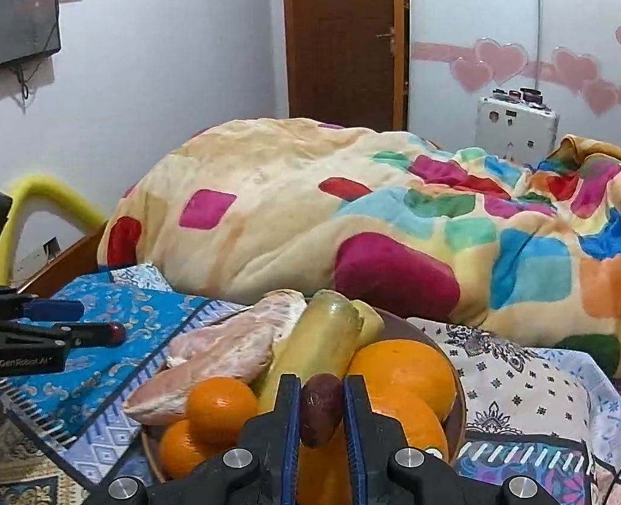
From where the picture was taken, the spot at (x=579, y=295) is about 0.377 m away.
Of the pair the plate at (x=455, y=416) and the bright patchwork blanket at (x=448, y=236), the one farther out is the bright patchwork blanket.
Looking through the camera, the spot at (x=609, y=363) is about 0.335 m away.
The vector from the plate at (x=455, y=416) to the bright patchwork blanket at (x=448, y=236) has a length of 0.352 m.
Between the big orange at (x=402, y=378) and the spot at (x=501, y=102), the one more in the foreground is the big orange at (x=402, y=378).
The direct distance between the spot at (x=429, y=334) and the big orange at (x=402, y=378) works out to 0.182 m.
